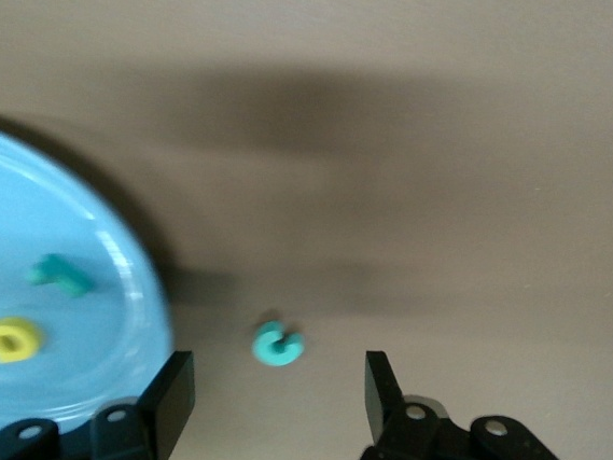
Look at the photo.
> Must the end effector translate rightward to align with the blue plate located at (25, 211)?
no
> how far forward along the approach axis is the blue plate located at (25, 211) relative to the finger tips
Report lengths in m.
0.032 m
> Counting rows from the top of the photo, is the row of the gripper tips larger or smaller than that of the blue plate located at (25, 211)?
larger
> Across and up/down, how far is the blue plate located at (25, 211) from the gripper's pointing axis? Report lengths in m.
left: 0.119 m / up: 0.060 m
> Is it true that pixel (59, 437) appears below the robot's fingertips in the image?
yes
